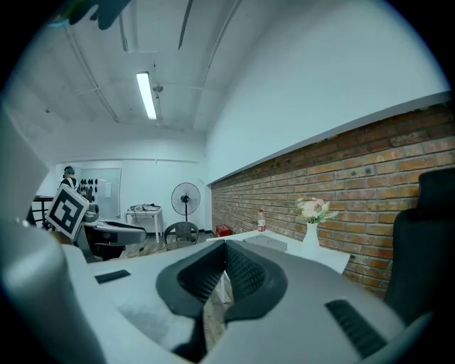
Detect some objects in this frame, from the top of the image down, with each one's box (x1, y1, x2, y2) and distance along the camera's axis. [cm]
black standing fan: [171, 183, 200, 222], 236.8 cm
white side table: [125, 208, 164, 244], 179.4 cm
plastic bottle: [257, 209, 265, 232], 86.9 cm
black chair: [164, 222, 199, 250], 158.2 cm
white flower vase: [300, 223, 320, 257], 41.7 cm
red box: [215, 225, 232, 237], 165.6 cm
gray flat box: [243, 235, 287, 252], 65.1 cm

